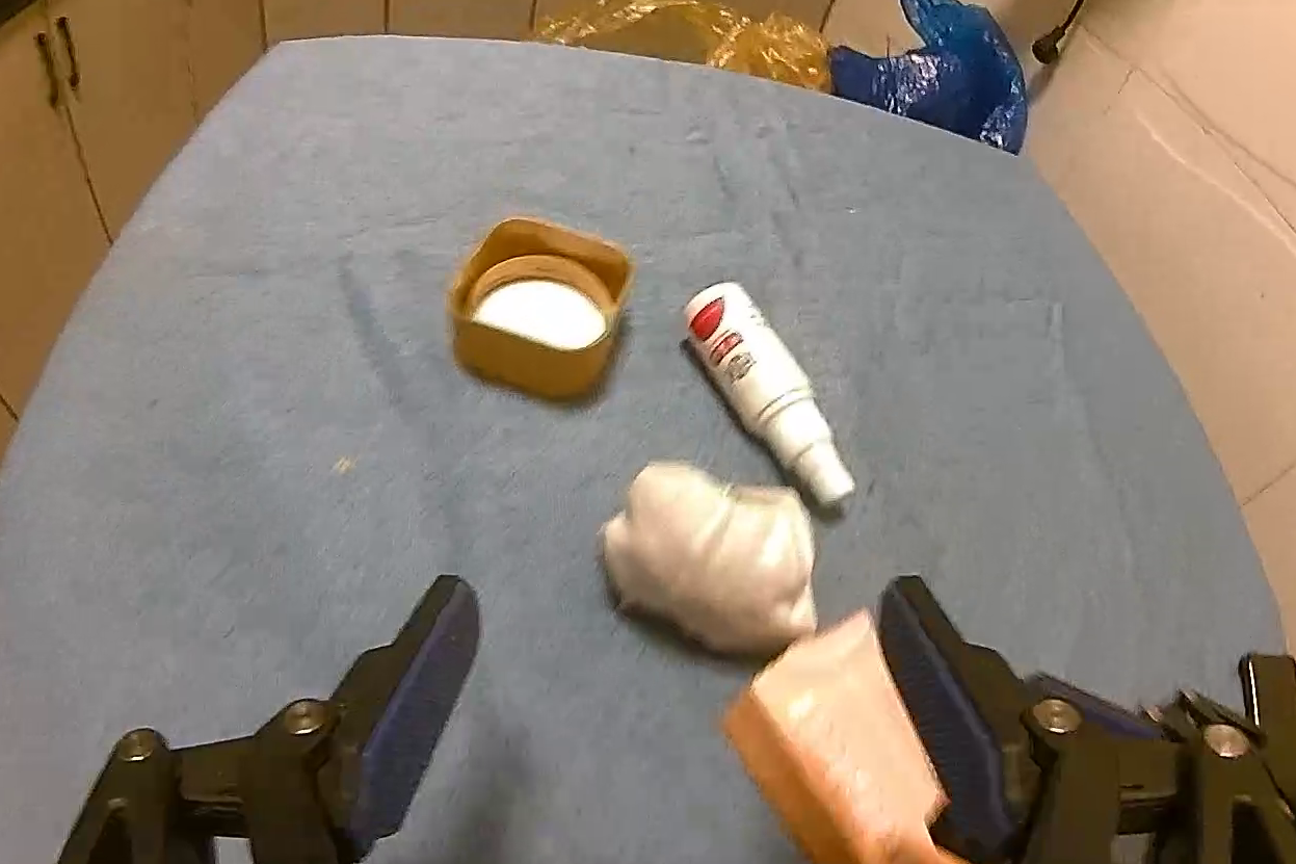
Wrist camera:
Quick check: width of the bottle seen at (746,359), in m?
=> 0.031m.
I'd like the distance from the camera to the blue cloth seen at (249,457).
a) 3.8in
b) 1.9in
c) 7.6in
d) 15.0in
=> c) 7.6in
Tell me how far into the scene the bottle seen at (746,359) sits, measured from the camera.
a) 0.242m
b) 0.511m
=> a) 0.242m
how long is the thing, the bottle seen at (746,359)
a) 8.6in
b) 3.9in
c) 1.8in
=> b) 3.9in
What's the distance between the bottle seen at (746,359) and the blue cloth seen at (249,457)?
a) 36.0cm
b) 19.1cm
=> b) 19.1cm
